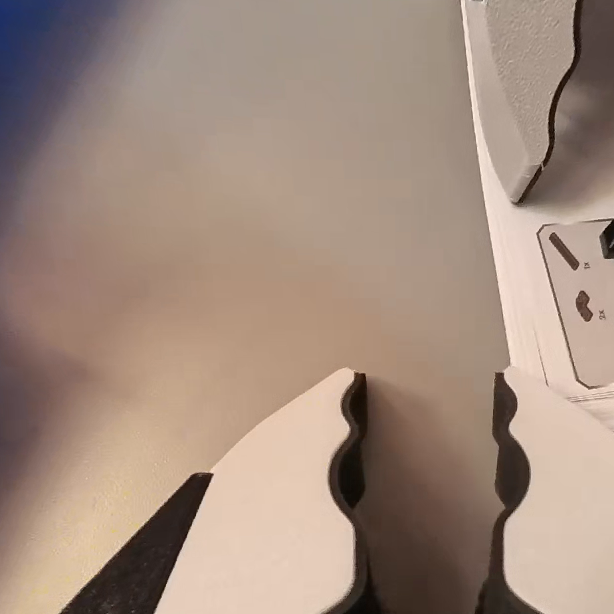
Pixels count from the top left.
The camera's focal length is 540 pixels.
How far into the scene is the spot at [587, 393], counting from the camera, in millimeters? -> 136 mm.
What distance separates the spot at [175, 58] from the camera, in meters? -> 0.202 m.
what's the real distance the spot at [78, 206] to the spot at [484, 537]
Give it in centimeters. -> 14.6 cm.
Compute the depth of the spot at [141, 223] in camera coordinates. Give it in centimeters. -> 17.5 cm.
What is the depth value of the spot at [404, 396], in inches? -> 5.6 in.
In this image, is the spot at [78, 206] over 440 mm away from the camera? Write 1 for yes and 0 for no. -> 0
